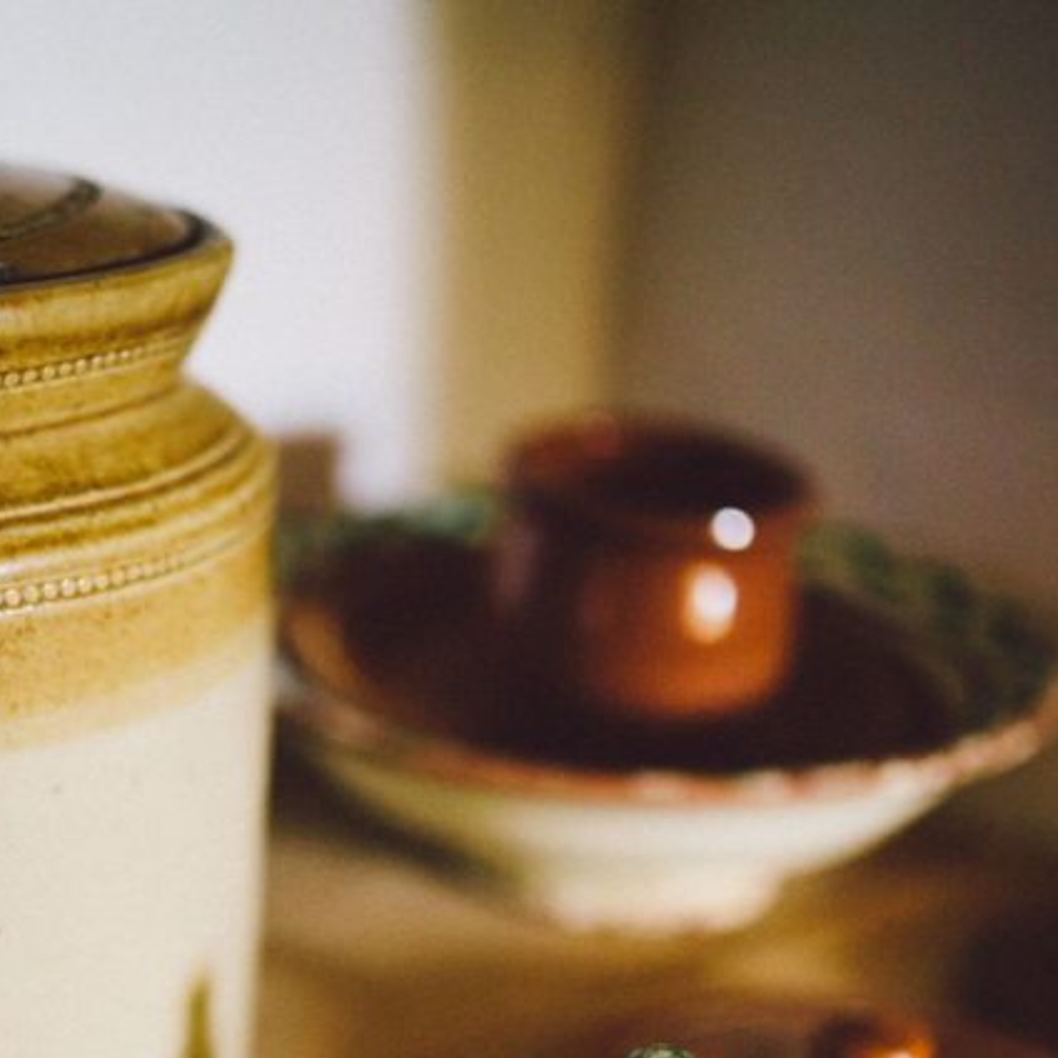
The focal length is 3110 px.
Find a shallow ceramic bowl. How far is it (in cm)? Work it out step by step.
Pixel: (652, 789)
Endpoints: (283, 709), (1044, 742)
Apparent span = sqrt((1044 - 283)^2 + (742 - 709)^2) = 762 px
Actual span: about 24.2 cm
Distance = focal length * actual span / apparent span = 3110 * 24.2 / 762 = 98.8 cm
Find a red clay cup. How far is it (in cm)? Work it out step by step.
Pixel: (652, 567)
Endpoints: (520, 440), (779, 687)
Apparent span = sqrt((779 - 520)^2 + (687 - 440)^2) = 358 px
Actual span: about 11.1 cm
Distance = focal length * actual span / apparent span = 3110 * 11.1 / 358 = 96.4 cm
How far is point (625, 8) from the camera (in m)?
1.118
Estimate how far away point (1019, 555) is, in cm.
105.1
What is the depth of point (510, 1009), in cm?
95.5
